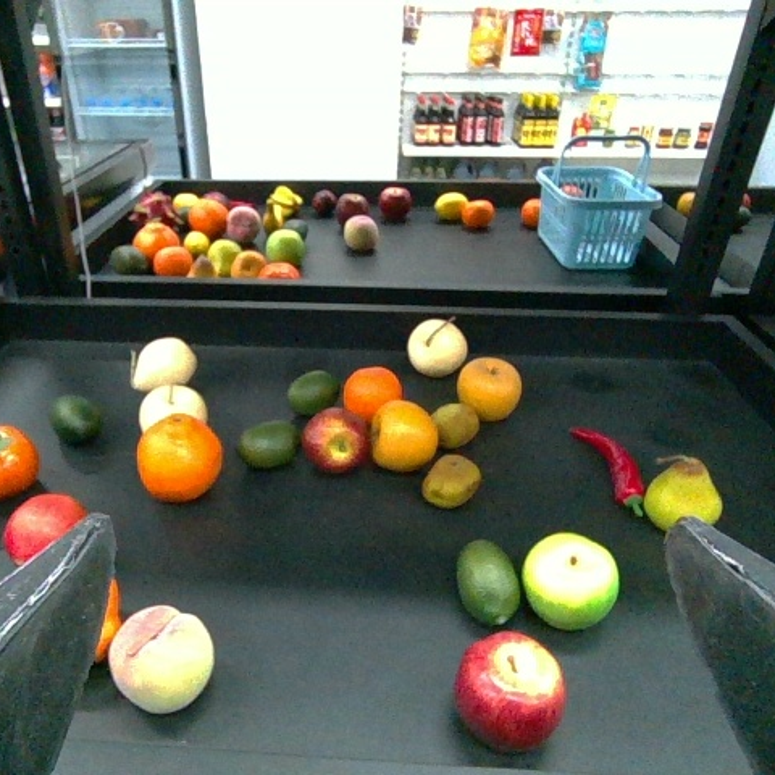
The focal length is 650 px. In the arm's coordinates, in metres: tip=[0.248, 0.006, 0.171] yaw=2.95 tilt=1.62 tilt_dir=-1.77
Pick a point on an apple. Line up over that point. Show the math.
Apple: at (511, 685)
Spot straight below the gripper: below the picture
Error right in the picture ~ 0.115 m
Error up in the picture ~ 0.241 m
Picture right, in the arm's axes = (cos(yaw), sin(yaw)) = (cos(2.95), sin(2.95)) = (-0.982, 0.190)
Picture up, in the arm's axes = (-sin(yaw), cos(yaw)) = (-0.190, -0.982)
Move = error right * picture right + error up * picture up = 0.115 * (-0.982, 0.190) + 0.241 * (-0.190, -0.982) = (-0.159, -0.215) m
Goal = tip + move = (0.248, 0.006) + (-0.159, -0.215) = (0.089, -0.209) m
Length of the move = sqrt((-0.159)**2 + (-0.215)**2) = 0.267 m
Already lined up (within 0.02 m)? 0.267 >= 0.02, so no
